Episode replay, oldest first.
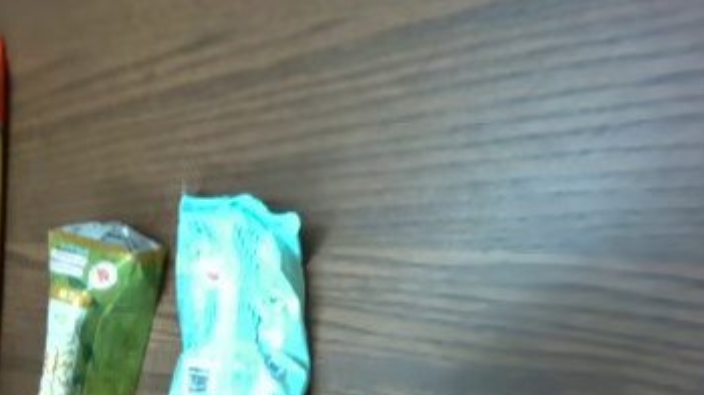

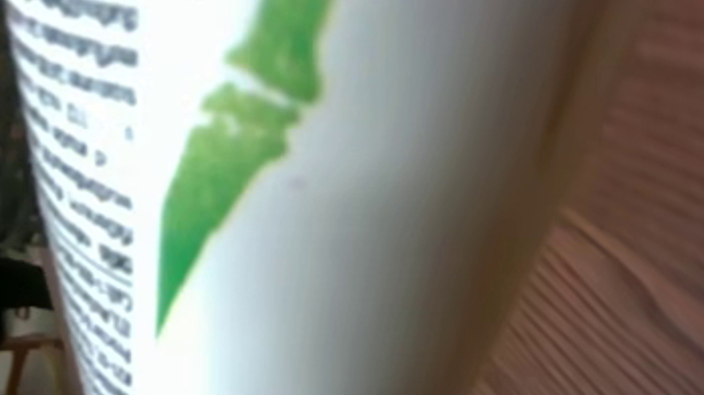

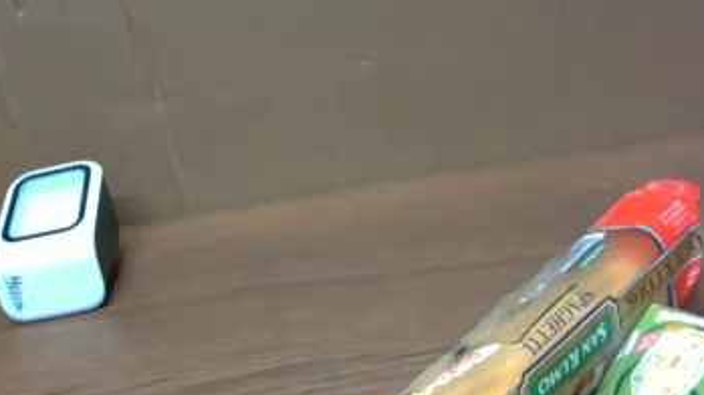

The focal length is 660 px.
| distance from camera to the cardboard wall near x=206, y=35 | 57.0 cm |
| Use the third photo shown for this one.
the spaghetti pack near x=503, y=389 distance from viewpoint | 28.4 cm |
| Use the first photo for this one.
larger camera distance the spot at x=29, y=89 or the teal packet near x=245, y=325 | the spot at x=29, y=89 |
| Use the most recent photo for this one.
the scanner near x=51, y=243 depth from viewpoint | 47.8 cm |
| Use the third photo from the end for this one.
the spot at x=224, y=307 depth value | 32.2 cm |
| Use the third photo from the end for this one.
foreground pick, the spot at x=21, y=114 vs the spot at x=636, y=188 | the spot at x=636, y=188 |
